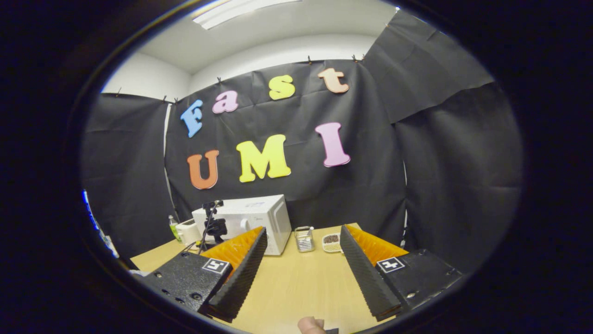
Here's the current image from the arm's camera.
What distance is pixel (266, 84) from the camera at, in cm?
Pixel (266, 84) sits about 91.8 cm away.
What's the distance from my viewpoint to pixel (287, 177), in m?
Close to 0.892 m.
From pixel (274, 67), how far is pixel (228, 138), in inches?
The distance is about 29.0 in.
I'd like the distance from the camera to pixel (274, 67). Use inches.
35.9 in.
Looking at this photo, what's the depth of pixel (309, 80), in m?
I'd say 0.898 m.
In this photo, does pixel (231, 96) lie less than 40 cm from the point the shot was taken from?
No
